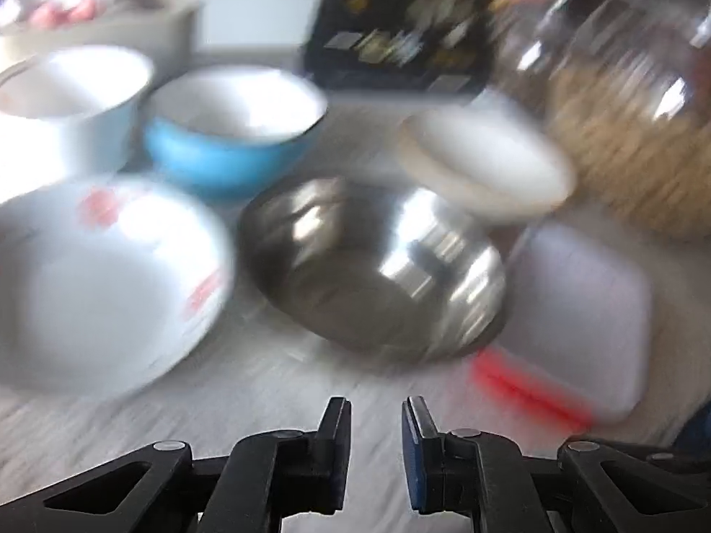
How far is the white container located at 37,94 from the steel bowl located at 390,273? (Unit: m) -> Approximately 0.356 meters
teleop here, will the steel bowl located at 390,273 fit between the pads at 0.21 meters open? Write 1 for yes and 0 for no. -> 1
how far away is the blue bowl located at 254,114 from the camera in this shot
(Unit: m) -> Approximately 0.454 meters
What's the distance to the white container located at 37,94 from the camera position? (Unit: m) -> Approximately 0.399 meters
